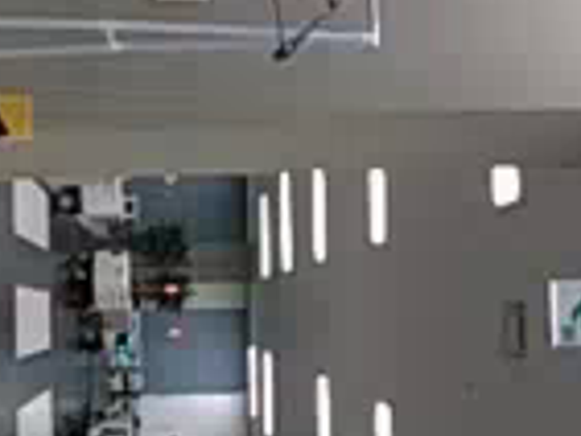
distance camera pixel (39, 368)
around 7.60 meters
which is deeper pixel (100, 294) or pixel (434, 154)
pixel (100, 294)
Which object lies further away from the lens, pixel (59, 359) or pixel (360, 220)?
pixel (59, 359)
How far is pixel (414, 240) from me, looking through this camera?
around 5.87 meters
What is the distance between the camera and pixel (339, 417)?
around 8.22 meters
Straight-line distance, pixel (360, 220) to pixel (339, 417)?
around 1.98 meters
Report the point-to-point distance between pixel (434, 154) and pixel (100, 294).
around 8.33 meters
